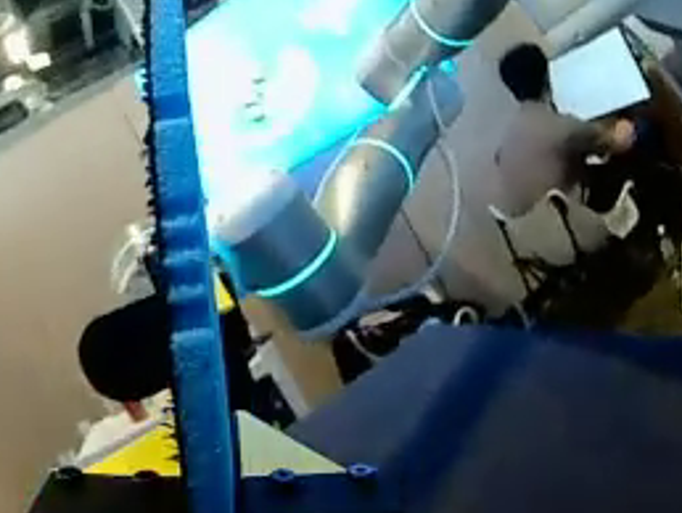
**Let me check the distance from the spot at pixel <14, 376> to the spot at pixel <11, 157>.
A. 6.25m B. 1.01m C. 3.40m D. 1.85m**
B. 1.01m

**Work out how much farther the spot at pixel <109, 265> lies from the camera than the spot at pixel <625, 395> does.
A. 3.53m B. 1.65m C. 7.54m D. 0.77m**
B. 1.65m

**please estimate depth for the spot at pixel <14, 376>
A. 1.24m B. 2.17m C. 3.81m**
B. 2.17m

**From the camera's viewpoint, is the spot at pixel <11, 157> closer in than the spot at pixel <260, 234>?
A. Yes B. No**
B. No

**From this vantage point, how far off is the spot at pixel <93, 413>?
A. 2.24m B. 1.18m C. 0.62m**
A. 2.24m

